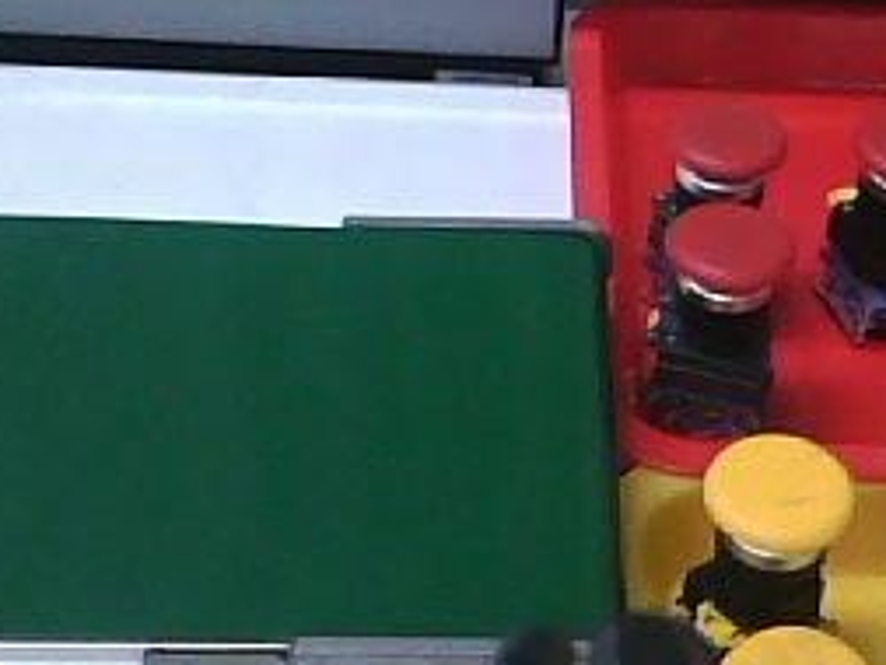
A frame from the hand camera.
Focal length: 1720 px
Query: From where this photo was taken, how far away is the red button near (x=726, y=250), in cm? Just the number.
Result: 49
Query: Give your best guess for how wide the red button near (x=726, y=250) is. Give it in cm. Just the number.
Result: 4
